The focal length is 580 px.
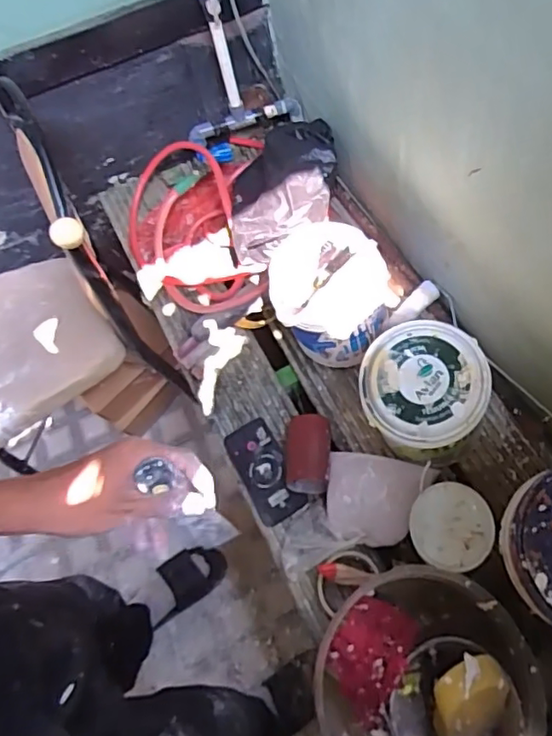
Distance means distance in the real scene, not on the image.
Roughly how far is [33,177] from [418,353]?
82.9cm

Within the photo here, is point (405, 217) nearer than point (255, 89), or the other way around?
point (405, 217)

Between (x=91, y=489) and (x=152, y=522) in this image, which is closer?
(x=91, y=489)

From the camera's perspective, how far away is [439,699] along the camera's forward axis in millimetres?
684

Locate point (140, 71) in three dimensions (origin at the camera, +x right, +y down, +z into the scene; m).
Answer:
(-0.261, -0.574, 1.068)

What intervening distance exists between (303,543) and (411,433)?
0.839 feet

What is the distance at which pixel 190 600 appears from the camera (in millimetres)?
1483

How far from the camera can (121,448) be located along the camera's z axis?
1.640ft

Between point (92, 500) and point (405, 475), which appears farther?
point (405, 475)

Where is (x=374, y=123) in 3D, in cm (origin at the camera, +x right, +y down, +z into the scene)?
(16.4, -40.9, 90.1)

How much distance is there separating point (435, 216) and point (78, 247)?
0.531 m

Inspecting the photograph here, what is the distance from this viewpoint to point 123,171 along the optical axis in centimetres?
127.1

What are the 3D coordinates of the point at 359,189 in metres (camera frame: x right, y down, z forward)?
(0.167, -0.359, 1.102)

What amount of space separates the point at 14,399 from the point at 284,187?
2.136 feet

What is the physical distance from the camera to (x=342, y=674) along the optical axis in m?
0.756

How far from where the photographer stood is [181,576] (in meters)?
1.469

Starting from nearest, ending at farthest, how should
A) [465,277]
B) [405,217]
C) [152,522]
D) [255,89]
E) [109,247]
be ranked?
[152,522] → [465,277] → [405,217] → [255,89] → [109,247]

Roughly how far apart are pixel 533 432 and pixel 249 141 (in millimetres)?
865

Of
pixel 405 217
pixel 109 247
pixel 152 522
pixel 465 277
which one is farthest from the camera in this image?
pixel 109 247

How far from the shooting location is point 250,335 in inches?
43.53

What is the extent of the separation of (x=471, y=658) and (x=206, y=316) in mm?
674

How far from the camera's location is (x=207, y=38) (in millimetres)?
1047

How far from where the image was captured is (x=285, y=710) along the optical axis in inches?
53.30
